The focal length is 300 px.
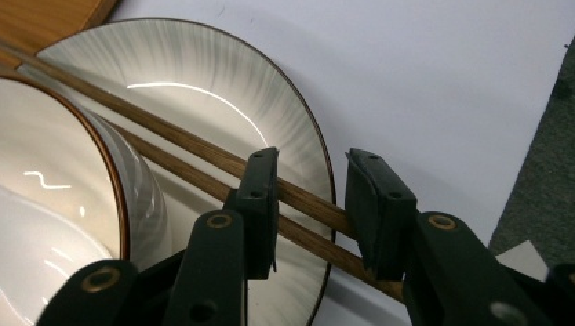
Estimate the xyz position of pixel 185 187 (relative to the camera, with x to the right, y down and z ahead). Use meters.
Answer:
(-0.050, 0.012, 0.147)

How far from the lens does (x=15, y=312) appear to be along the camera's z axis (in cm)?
12.0

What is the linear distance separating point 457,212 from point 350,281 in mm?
60

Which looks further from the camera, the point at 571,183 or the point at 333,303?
the point at 571,183

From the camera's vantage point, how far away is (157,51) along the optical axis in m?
0.15

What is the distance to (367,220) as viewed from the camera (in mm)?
82

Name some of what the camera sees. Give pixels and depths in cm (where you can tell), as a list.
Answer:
- grey-streaked plate [202,66]: 14.8 cm
- white bowl [50,156]

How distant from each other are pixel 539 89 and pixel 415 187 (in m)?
0.08

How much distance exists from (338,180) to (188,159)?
0.247 feet

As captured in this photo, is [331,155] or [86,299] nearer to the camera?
[86,299]

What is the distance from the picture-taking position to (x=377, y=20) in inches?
6.48

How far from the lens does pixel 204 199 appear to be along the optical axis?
0.14 meters

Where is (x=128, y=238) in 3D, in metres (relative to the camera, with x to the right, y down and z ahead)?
(-0.036, 0.017, 0.068)

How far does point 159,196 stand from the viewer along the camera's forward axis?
0.11m

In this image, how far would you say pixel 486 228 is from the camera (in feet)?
0.46

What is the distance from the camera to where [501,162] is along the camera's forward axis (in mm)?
145

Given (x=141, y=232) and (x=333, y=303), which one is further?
(x=333, y=303)
